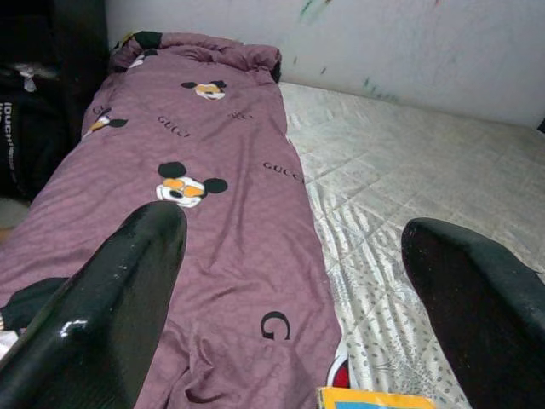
Which one is more in the foreground, the spot at (220, 90) or the spot at (183, 279)?
[A] the spot at (183, 279)
[B] the spot at (220, 90)
=> A
How far is the spot at (243, 78) from me, looking through this camera?
[A] 2.01 metres
[B] 1.14 metres
=> B
How far is the spot at (220, 90) away from the spot at (460, 174)?
[A] 0.36 metres
[B] 0.75 metres
=> B
The spot at (243, 78) to the spot at (378, 126), how far?
[A] 0.14 metres
[B] 0.32 metres
[C] 0.22 metres
[D] 0.48 metres
=> D
What's the as-the-crow-flies distance from the spot at (312, 302) to the spot at (183, 279)?
[A] 0.04 metres
[B] 0.09 metres
[C] 0.19 metres
[D] 0.02 metres
=> C
